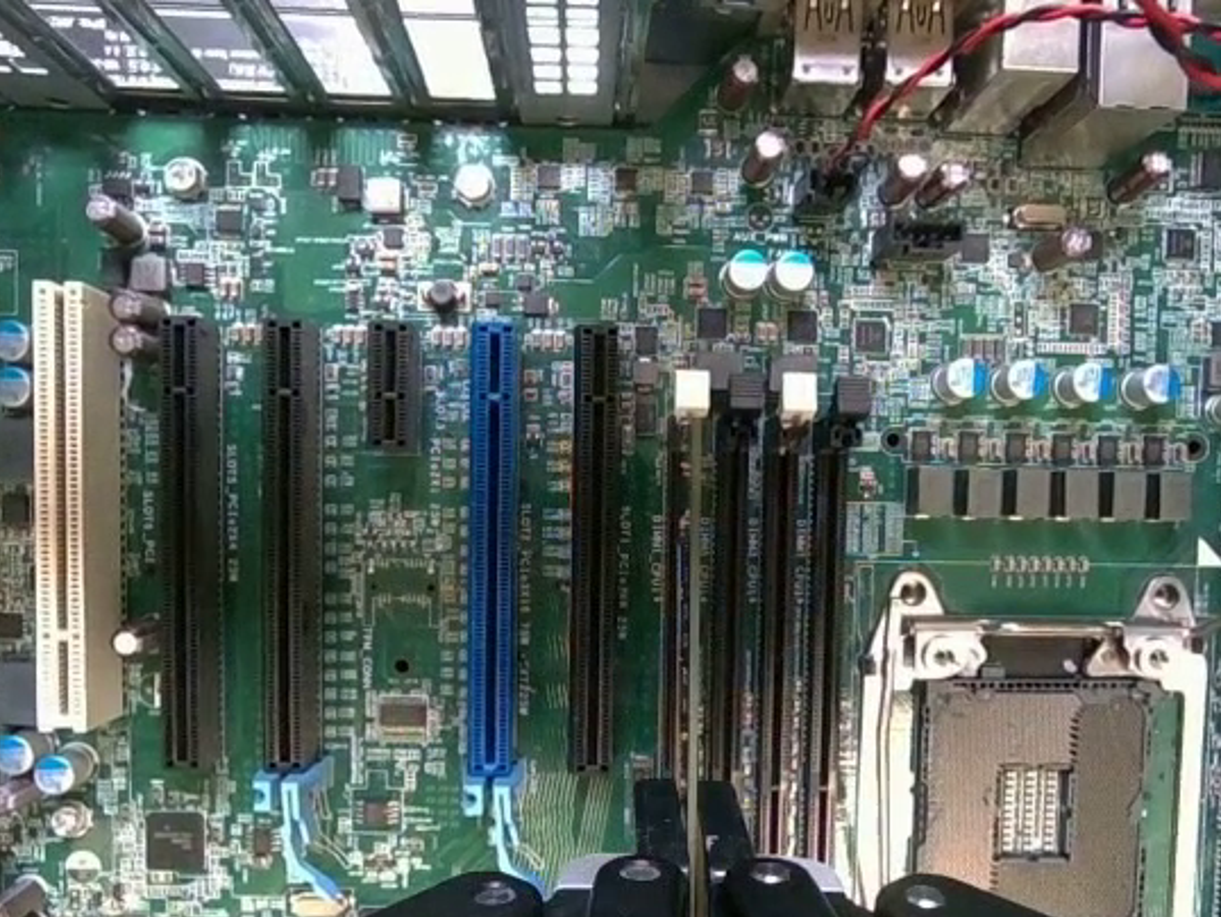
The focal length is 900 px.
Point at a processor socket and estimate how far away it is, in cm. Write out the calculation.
Position in the image: (1036, 795)
Opposite edges: (843, 766), (1203, 775)
Size in the image = sqrt((1203 - 843)**2 + (775 - 766)**2) = 360 px
Actual size ~ 8.1 cm
Distance from the camera = focal length * actual size / size in the image = 900 * 8.1 / 360 = 20.2 cm
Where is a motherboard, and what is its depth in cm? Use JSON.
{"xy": [391, 593], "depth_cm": 18.6}
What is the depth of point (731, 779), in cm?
18.8
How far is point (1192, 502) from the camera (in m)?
0.192
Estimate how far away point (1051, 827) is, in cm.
19.2
